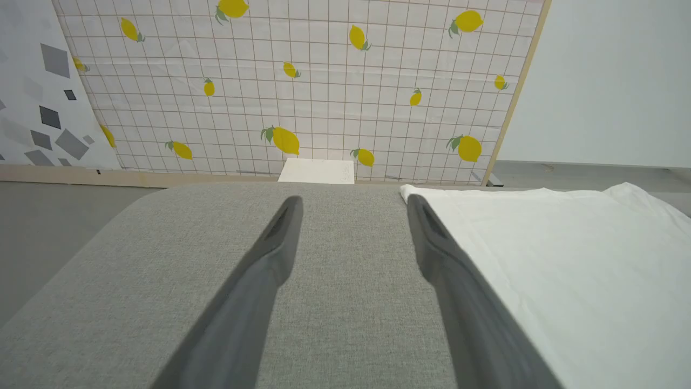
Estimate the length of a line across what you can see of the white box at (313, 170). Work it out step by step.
True span ≈ 22.0 cm
Endpoints: (282, 169), (353, 172)
Span in the image = √((353 - 282)² + (172 - 169)²) = 71 px
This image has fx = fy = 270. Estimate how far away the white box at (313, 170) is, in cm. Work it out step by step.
Distance = focal length × true span / span in the image = 270 × 22.0 / 71 = 83.7 cm
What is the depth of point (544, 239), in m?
0.277
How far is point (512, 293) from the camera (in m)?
0.216
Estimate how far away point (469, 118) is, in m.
0.806
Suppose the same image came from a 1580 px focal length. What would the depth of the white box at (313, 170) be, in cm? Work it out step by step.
Distance = focal length × true span / span in the image = 1580 × 22.0 / 71 = 489.6 cm
